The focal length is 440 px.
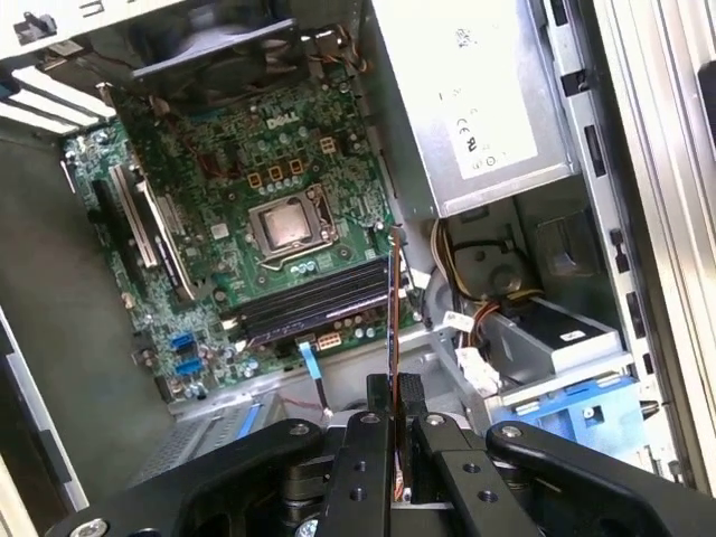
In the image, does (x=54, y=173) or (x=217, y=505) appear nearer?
(x=217, y=505)

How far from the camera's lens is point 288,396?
41.5 centimetres

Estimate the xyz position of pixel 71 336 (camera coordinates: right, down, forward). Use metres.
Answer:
(-0.202, 0.044, 0.307)

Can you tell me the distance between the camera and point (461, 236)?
393 mm

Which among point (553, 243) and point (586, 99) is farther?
point (553, 243)

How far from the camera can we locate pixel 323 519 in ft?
0.25

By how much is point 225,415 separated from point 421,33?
1.072 feet

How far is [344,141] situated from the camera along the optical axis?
371 millimetres

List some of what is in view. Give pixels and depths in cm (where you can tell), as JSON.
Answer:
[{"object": "green motherboard", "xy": [225, 190], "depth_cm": 37.4}, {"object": "ram", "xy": [392, 303]}]

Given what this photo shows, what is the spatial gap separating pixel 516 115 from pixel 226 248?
0.831 feet

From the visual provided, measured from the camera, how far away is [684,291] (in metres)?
0.23

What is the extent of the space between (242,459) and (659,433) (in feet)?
0.83

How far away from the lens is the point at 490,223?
15.46 inches

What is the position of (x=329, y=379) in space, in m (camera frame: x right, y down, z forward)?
(-0.027, 0.100, 0.415)

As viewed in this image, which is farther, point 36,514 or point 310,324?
point 310,324

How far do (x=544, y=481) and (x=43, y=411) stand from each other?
9.96 inches

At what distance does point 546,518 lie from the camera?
10.3 centimetres

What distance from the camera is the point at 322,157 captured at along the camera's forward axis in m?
0.37
